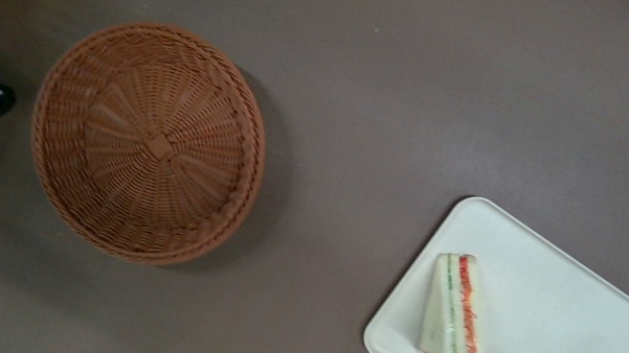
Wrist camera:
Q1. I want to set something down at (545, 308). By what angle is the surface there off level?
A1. about 0 degrees

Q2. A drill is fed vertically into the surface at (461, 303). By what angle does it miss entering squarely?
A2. about 47 degrees

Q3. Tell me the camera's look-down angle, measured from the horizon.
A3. about 83 degrees

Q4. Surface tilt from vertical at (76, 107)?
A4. about 37 degrees

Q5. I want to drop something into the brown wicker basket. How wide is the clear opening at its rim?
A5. about 10.8 inches

